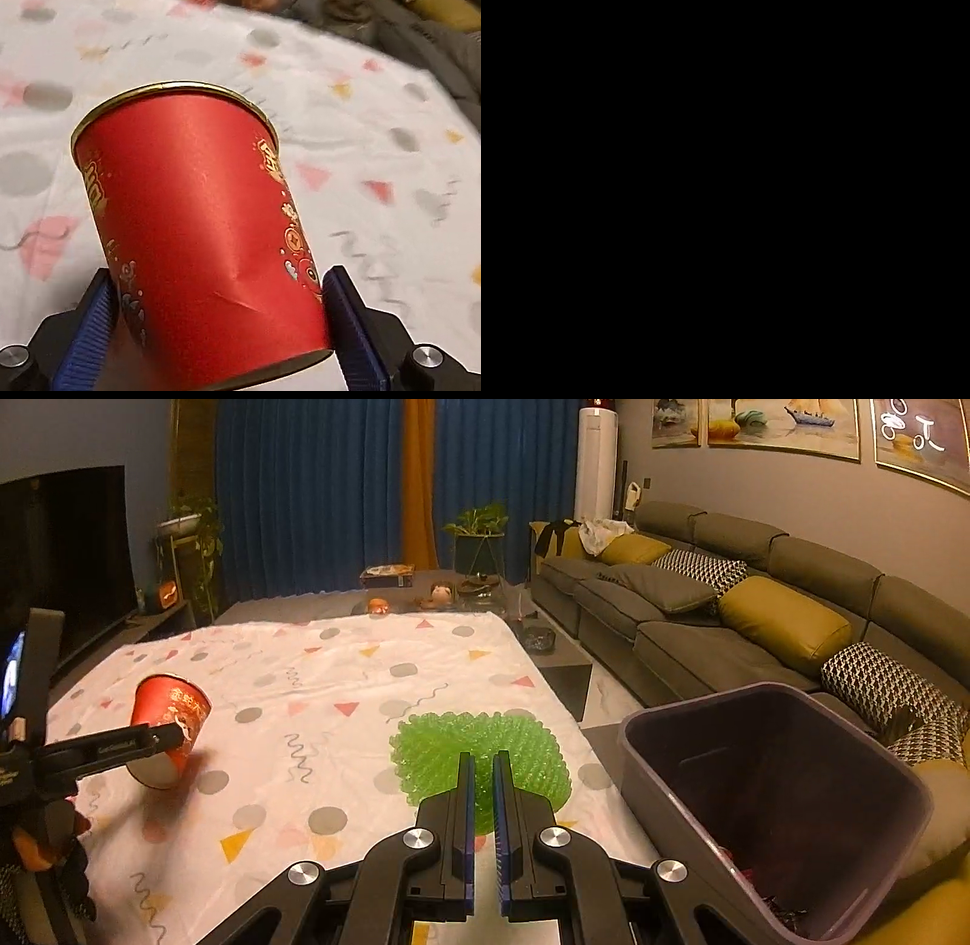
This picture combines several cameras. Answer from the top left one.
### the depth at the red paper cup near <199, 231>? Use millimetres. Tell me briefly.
In this image, the depth of the red paper cup near <199, 231> is roughly 98 millimetres.

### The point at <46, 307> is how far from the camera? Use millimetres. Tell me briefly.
The distance between the lens and the point at <46, 307> is 151 millimetres.

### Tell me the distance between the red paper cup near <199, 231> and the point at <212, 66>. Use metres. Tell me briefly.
From the red paper cup near <199, 231> to the point at <212, 66> it is 0.263 metres.

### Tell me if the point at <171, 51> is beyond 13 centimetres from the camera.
Yes.

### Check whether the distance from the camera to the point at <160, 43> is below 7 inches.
No.

